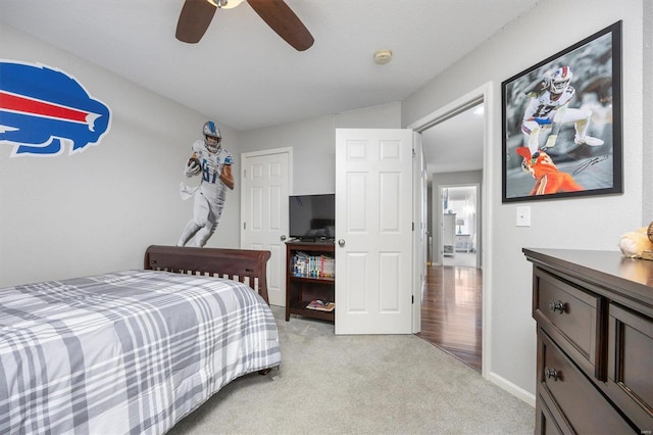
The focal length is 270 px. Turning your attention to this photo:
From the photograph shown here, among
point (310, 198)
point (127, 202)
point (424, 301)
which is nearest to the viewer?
point (127, 202)

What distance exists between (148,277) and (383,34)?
2.42 metres

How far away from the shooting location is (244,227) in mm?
3842

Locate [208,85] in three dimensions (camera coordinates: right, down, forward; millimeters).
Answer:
(-1144, -1282, 2596)

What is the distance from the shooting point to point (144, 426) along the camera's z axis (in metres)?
1.16

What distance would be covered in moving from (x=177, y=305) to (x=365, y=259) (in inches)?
69.1

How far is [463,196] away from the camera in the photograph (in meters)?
10.5

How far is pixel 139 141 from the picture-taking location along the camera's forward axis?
258 centimetres

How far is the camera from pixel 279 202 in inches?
141

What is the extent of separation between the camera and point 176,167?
9.71ft

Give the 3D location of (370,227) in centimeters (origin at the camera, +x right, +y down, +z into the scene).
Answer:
(45, 10, 269)

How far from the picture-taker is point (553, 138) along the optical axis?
147 cm

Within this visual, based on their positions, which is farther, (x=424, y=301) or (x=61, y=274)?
(x=424, y=301)

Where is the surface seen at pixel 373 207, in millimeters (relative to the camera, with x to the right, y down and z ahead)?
(476, -97, 2686)

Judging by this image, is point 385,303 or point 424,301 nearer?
point 385,303

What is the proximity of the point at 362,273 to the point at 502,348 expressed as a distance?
126 centimetres

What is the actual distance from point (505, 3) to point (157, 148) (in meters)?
3.10

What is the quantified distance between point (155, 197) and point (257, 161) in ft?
4.58

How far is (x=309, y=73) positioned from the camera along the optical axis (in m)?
2.38

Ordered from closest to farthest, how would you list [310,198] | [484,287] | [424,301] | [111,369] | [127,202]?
[111,369] < [484,287] < [127,202] < [310,198] < [424,301]

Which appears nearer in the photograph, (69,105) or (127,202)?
(69,105)

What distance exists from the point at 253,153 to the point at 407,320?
9.37ft

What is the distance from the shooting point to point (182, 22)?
55.3 inches
